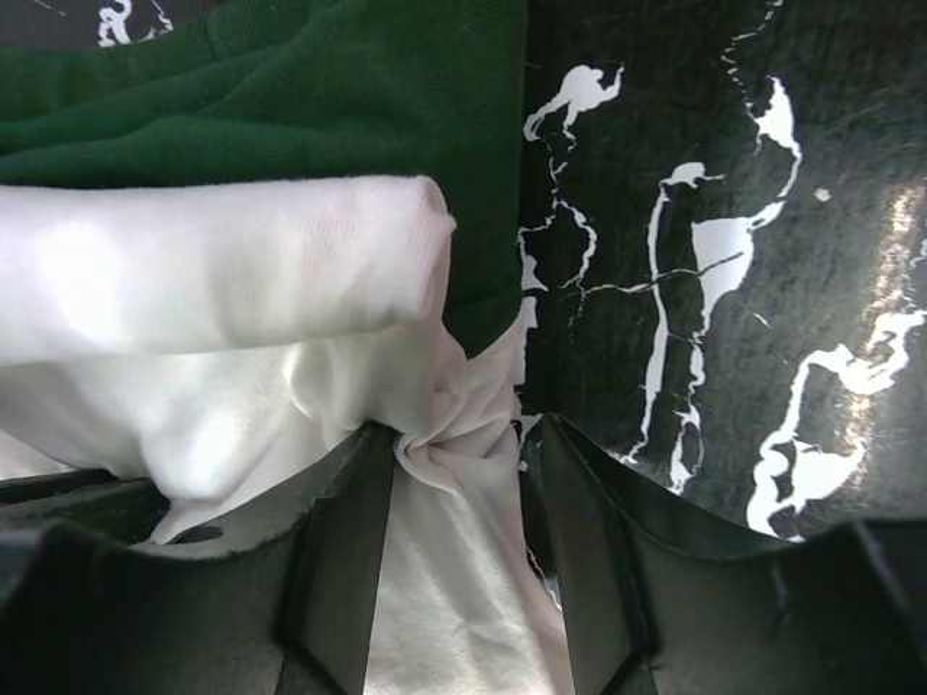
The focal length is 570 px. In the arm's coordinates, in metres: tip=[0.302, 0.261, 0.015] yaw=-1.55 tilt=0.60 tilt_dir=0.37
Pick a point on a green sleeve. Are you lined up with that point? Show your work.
Green sleeve: at (291, 87)
Spot straight below the gripper: (462, 427)
Offset right in the image ≈ -0.028 m
Offset up in the image ≈ 0.081 m
Image right, in the arm's axes = (cos(yaw), sin(yaw)) = (cos(-1.55), sin(-1.55)) = (0.021, -1.000)
Image up, in the arm's axes = (-sin(yaw), cos(yaw)) = (1.000, 0.021)
Move = offset right × image right + offset up × image up = -0.028 × (0.021, -1.000) + 0.081 × (1.000, 0.021) = (0.080, 0.030) m
Target = tip + move = (0.302, 0.261) + (0.080, 0.030) = (0.382, 0.291) m
Distance to move = √(0.080² + 0.030²) = 0.085 m
Lined up (within 0.02 m)? 0.085 ≥ 0.02, so no
